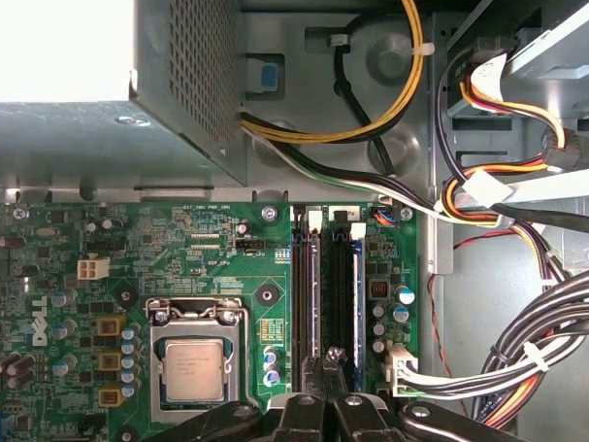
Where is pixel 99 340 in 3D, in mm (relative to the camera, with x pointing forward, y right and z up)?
(201, -102, -63)

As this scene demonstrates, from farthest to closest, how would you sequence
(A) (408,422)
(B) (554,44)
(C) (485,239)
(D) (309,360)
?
(C) (485,239) > (D) (309,360) > (B) (554,44) > (A) (408,422)

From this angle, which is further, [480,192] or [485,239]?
[485,239]

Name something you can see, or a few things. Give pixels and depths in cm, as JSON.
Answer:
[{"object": "silver chip", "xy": [194, 365], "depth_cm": 19.8}, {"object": "green board", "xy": [184, 258], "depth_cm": 20.4}]

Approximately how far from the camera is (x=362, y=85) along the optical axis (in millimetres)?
216

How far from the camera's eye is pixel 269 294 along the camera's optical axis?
203mm

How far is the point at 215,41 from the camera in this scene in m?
0.132

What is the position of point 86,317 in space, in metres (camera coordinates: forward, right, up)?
(0.203, -0.110, -0.051)

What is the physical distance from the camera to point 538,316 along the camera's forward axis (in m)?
0.153

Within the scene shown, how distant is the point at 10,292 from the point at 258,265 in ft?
0.437

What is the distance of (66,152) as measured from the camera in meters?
0.112

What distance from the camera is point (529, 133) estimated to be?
21.0 cm

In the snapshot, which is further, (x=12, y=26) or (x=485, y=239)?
(x=485, y=239)

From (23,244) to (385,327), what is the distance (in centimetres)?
19.5

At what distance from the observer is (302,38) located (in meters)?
0.216

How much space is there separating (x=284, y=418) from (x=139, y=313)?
0.439 feet

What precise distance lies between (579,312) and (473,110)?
105mm

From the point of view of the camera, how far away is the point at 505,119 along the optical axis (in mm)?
210
